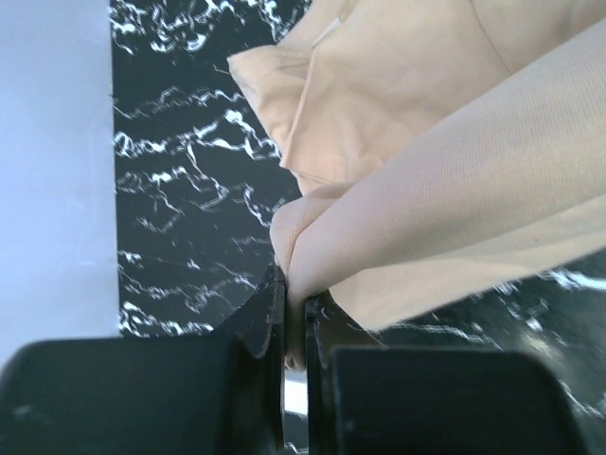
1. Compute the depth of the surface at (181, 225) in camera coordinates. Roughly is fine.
40 cm
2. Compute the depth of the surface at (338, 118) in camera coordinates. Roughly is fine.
27 cm
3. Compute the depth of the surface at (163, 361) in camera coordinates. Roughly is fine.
3 cm
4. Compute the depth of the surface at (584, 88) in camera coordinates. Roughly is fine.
11 cm
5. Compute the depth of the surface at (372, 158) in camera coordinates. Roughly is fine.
26 cm
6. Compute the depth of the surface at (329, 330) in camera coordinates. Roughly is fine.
9 cm
